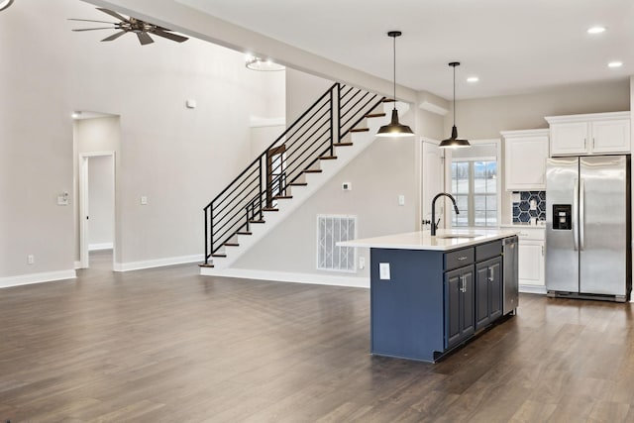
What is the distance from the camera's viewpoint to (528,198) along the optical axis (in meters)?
8.28

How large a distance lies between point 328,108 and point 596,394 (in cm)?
652

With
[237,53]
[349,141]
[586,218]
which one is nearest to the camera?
[586,218]

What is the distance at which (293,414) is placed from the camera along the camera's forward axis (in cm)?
340

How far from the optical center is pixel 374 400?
364cm

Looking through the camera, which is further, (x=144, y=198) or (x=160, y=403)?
(x=144, y=198)

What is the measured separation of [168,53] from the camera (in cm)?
1084

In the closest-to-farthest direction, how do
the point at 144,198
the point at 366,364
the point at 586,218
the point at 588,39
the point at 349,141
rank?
the point at 366,364
the point at 588,39
the point at 586,218
the point at 349,141
the point at 144,198

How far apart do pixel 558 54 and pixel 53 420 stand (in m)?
5.61

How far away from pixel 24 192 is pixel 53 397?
5740 millimetres

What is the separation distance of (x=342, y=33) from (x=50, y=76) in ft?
18.6

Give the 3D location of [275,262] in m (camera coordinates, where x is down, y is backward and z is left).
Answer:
(0.78, -9.03, 0.63)

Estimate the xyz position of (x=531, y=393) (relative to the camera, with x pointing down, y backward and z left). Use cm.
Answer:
(117, -376, -137)

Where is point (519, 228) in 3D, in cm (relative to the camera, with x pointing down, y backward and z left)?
(23, -794, -274)

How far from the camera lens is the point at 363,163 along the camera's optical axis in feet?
27.3

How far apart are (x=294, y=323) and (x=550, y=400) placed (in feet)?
9.23

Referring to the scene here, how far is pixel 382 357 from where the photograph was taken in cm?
467

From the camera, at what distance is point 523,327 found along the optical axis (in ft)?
18.8

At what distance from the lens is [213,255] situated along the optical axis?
9.50 metres

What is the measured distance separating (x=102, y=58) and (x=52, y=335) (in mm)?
5720

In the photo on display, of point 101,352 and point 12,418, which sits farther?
point 101,352

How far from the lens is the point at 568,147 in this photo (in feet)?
24.7
